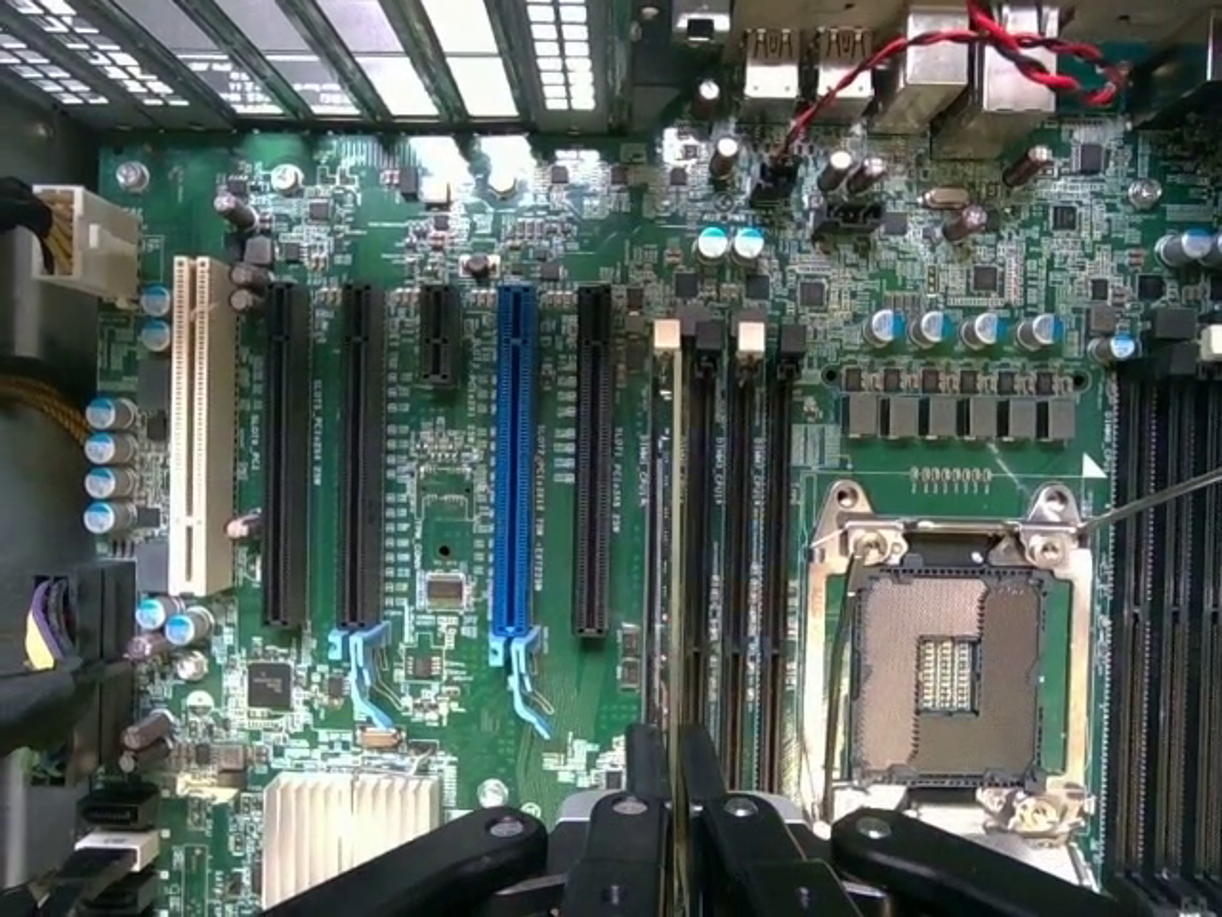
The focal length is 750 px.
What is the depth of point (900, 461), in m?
0.20
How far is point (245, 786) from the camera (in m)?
0.20
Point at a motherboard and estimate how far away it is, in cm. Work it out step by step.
Position in the image: (510, 449)
Edges: (90, 527), (1108, 504)
Apparent size = √((1108 − 90)² + (527 − 504)²) = 1018 px
Physical size ≈ 26.9 cm
Distance from the camera = focal length × physical size / apparent size = 750 × 26.9 / 1018 = 19.8 cm
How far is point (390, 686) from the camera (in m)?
0.20
